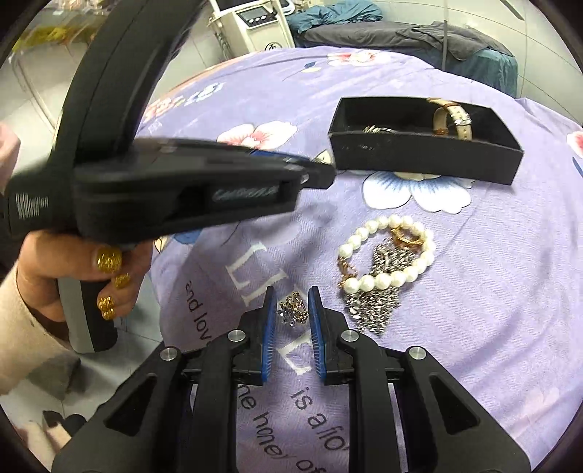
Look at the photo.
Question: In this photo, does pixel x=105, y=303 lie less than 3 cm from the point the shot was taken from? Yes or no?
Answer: no

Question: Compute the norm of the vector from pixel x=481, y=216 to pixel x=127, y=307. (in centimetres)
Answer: 25.4 cm

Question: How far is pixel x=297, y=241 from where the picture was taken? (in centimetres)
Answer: 17.1 cm

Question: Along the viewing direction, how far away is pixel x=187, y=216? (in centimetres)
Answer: 5.6 cm

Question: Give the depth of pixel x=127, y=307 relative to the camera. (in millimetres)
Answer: 95 mm

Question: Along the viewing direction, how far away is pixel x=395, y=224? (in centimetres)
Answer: 14.9 cm

